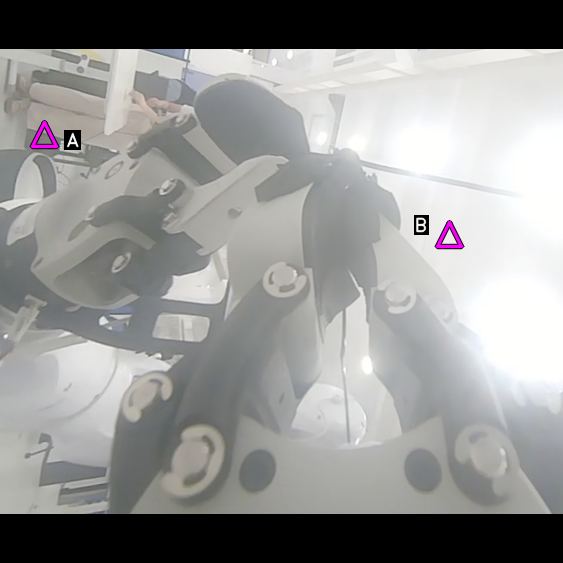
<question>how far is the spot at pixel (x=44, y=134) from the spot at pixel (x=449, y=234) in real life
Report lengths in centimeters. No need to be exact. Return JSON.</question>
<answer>{"result_cm": 610}</answer>
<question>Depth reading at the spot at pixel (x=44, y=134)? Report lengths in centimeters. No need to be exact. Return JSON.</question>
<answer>{"result_cm": 274}</answer>
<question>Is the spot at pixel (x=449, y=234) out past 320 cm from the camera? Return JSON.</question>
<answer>{"result": true}</answer>
